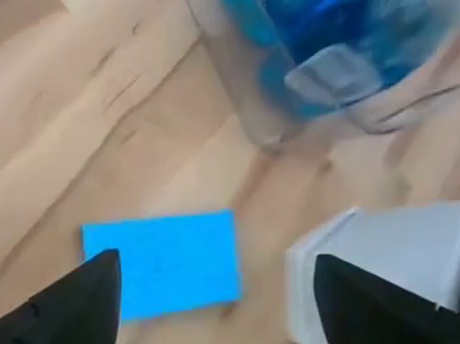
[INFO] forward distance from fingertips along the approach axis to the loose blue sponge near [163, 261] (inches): 6
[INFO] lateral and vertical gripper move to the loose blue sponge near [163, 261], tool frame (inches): left by 1 and down by 3
